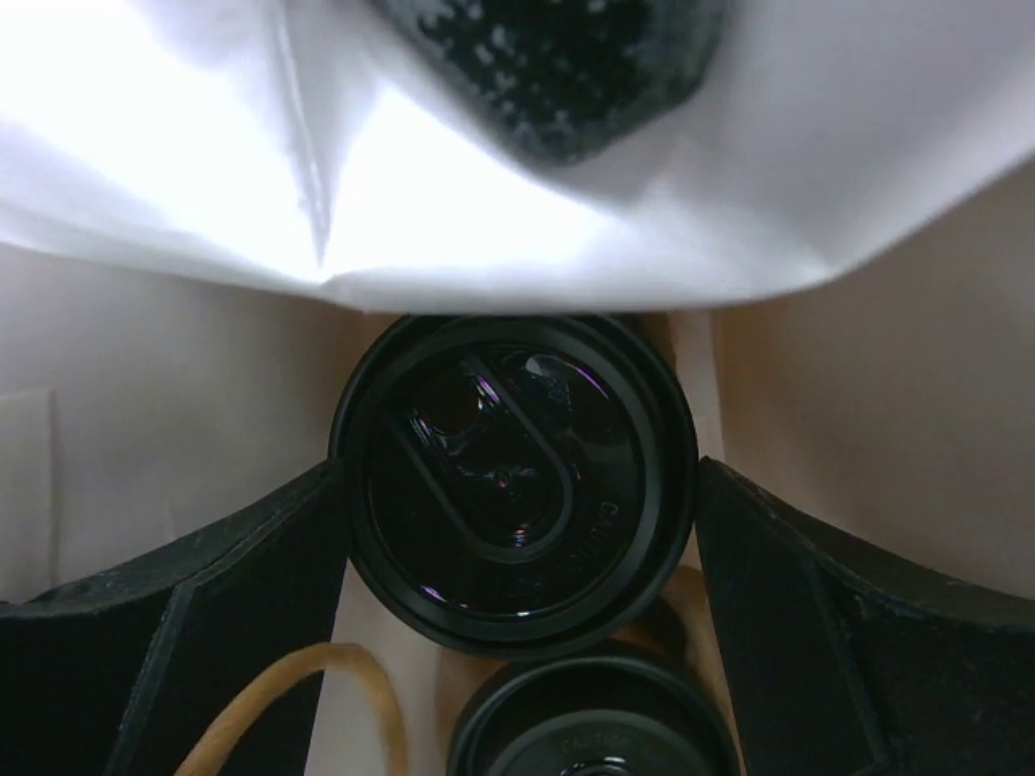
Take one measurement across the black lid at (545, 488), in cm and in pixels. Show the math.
Physical span ≈ 7.4 cm
Endpoints: (346, 488), (692, 488)
Apparent span = 692 − 346 = 346 px
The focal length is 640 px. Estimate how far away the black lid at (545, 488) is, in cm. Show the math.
Depth = focal length × physical span ÷ apparent span = 640 × 7.4 ÷ 346 = 13.7 cm
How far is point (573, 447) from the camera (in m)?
0.134
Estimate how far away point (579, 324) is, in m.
0.132
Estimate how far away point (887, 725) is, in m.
0.069
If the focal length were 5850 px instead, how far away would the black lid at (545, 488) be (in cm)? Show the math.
Depth = focal length × physical span ÷ apparent span = 5850 × 7.4 ÷ 346 = 125.1 cm
